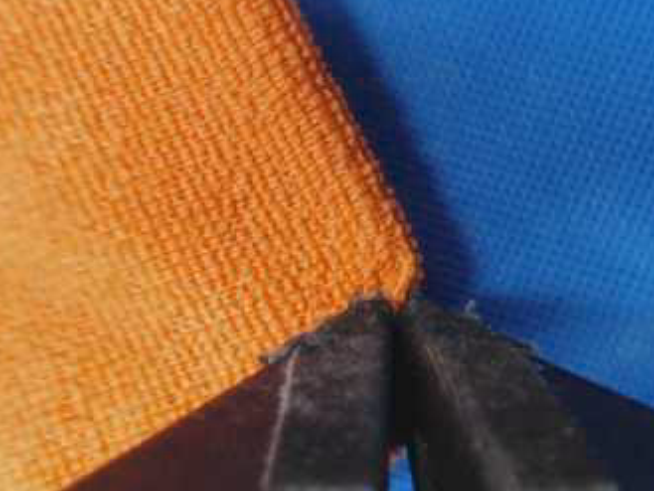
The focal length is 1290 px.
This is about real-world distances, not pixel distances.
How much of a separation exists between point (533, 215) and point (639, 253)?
0.013 metres

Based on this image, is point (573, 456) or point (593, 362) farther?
point (593, 362)

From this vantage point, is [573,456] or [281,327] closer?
[573,456]

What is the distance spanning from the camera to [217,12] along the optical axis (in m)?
0.171

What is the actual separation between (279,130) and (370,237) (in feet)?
0.061

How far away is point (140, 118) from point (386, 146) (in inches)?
1.29

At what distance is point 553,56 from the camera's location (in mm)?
151

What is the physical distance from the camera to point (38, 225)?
173 mm

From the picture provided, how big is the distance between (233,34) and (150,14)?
0.45 inches

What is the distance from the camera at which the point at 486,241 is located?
15.6cm

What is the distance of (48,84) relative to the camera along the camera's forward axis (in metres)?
0.173

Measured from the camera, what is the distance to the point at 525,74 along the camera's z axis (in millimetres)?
152

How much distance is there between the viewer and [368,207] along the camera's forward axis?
6.59 inches

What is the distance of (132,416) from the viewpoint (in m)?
0.170

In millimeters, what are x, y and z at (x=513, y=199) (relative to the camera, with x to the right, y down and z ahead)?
(22, -5, 155)

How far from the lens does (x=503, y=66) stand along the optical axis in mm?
152

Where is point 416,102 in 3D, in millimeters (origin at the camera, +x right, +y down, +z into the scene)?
(11, -17, 155)

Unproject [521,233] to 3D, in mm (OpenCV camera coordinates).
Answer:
(23, -1, 155)

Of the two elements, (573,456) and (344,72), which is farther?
(344,72)

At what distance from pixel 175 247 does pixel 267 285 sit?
0.013m

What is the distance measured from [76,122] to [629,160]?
0.072 metres
